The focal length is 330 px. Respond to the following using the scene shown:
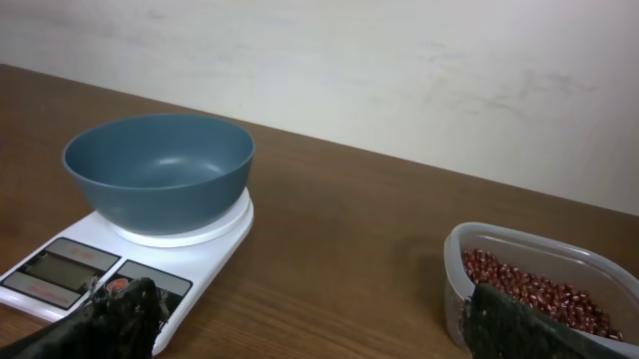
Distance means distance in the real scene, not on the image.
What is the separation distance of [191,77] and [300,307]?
0.553 meters

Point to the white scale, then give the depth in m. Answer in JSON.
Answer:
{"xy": [110, 261], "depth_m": 0.284}

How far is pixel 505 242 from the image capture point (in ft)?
1.019

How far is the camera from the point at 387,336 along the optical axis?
0.282 m

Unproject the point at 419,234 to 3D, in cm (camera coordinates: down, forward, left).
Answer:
(7.2, 41.7, -13.3)

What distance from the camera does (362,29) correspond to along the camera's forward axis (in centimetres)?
53.8

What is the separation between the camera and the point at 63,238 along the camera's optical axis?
29.8 centimetres

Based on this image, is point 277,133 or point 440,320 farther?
point 277,133

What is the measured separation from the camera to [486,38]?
494 millimetres

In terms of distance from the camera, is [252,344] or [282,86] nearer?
[252,344]

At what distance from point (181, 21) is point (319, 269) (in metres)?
0.555

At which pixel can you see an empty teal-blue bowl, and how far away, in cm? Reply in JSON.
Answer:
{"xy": [158, 171], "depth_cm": 37.9}

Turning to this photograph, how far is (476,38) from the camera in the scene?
1.632 feet

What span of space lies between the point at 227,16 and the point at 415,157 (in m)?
0.435

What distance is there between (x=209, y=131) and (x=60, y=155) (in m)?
0.255

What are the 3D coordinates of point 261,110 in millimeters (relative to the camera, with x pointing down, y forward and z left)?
(-139, 656, 112)

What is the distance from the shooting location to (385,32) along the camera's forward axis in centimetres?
53.0

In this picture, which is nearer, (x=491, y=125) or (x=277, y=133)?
(x=491, y=125)

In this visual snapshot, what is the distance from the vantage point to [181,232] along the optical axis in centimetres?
29.6
